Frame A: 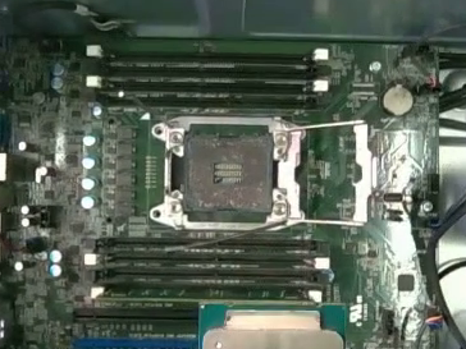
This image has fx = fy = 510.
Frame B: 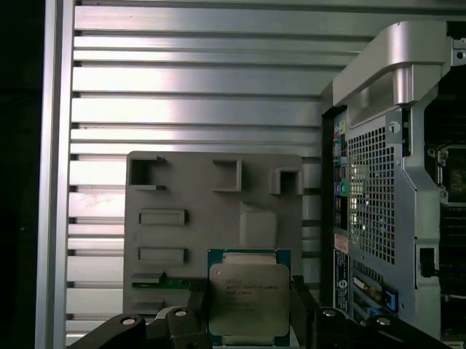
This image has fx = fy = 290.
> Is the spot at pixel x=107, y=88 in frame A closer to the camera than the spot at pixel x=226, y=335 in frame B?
No
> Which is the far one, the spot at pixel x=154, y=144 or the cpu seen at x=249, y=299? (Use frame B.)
The spot at pixel x=154, y=144
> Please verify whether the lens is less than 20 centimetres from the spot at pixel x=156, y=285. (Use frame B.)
No
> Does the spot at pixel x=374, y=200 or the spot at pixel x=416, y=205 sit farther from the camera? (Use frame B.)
The spot at pixel x=374, y=200
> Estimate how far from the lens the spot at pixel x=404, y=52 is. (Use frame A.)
~34.6 centimetres
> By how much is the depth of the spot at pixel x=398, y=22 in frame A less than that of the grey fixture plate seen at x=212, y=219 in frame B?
4.9 centimetres
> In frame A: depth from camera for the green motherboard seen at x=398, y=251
~34.2 centimetres
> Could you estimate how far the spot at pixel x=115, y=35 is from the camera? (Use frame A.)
~34.2 centimetres
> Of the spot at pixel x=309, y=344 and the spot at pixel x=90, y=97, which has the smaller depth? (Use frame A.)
The spot at pixel x=309, y=344
